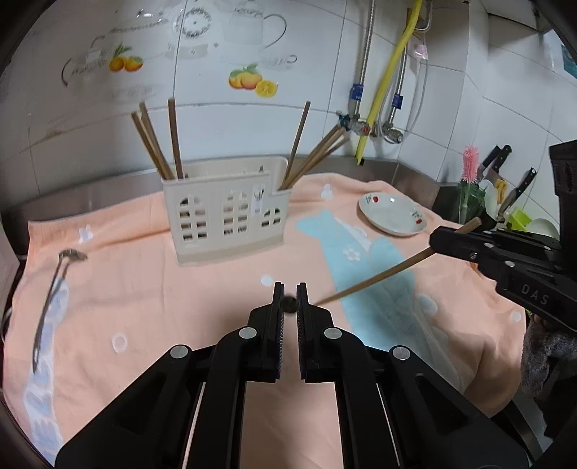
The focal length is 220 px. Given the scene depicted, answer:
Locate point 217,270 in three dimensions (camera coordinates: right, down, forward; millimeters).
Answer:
(-112, 57, 326)

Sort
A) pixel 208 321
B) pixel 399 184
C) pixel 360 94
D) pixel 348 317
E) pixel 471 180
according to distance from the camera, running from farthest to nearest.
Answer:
pixel 399 184
pixel 471 180
pixel 360 94
pixel 348 317
pixel 208 321

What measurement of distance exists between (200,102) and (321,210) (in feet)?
1.167

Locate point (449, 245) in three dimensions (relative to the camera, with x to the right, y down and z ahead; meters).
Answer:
(0.117, 0.009, 0.134)

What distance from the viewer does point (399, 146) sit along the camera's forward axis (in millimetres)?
630

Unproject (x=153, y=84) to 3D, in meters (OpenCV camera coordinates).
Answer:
(-0.233, -0.253, 0.259)

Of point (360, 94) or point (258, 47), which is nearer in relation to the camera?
point (258, 47)

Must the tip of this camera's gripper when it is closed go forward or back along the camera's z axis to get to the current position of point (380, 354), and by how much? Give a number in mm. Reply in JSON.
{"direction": "back", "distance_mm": 61}

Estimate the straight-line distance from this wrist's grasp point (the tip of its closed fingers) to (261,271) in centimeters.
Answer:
21.7

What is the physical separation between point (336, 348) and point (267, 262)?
293mm

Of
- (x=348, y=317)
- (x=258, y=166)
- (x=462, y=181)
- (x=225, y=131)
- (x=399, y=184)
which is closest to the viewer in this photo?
(x=348, y=317)

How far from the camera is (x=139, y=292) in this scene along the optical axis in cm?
25.7

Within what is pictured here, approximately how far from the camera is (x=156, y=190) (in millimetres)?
351

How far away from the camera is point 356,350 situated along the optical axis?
68 millimetres

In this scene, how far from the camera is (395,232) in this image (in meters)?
0.460

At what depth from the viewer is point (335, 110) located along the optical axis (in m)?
0.458

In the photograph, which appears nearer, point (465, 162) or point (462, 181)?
point (465, 162)

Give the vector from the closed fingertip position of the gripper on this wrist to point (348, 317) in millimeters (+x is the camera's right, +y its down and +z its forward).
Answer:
(82, 84, 159)

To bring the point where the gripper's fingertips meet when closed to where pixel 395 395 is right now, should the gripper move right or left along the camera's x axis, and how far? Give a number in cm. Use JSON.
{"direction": "right", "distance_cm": 3.3}

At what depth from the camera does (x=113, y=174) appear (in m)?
0.305

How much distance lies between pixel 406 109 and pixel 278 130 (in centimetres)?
43.1

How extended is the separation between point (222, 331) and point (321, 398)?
0.142 m

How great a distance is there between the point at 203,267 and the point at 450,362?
16.10 inches

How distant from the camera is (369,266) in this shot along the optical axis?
0.385 meters

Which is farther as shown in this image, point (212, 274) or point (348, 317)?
point (212, 274)

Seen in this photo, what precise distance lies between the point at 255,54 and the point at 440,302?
0.564m

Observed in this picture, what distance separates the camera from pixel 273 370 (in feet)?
0.216
